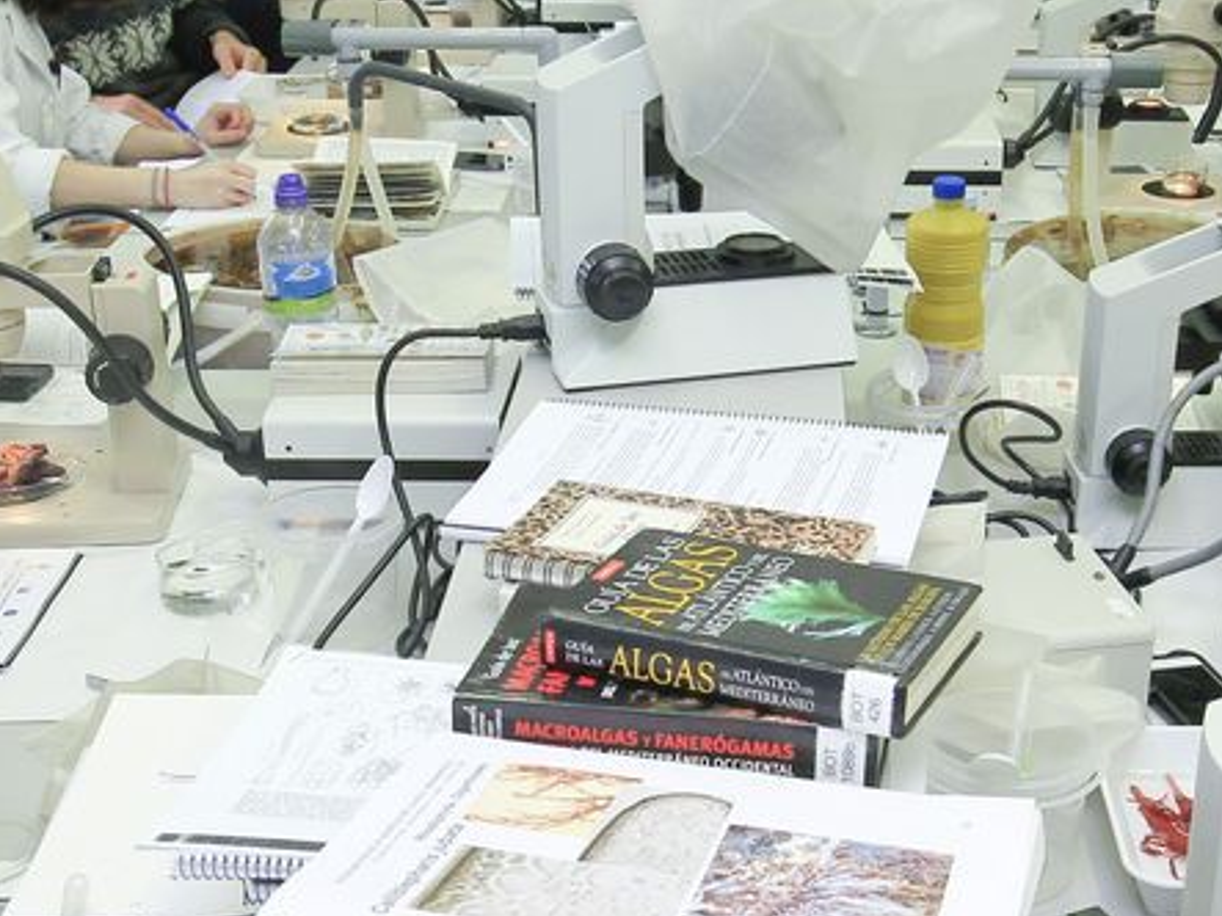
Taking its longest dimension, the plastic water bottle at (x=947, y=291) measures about eighteen centimetres.
